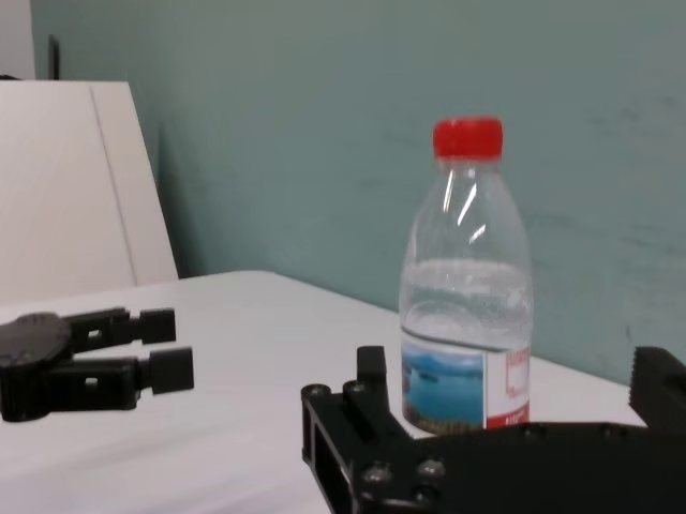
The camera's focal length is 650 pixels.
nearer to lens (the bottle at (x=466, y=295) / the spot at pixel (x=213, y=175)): the bottle at (x=466, y=295)
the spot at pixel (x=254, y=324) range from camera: 749mm
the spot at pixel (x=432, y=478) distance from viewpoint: 107mm
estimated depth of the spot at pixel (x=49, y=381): 267mm
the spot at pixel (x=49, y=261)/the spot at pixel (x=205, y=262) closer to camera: the spot at pixel (x=49, y=261)
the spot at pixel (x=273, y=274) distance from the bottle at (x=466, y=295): 742mm
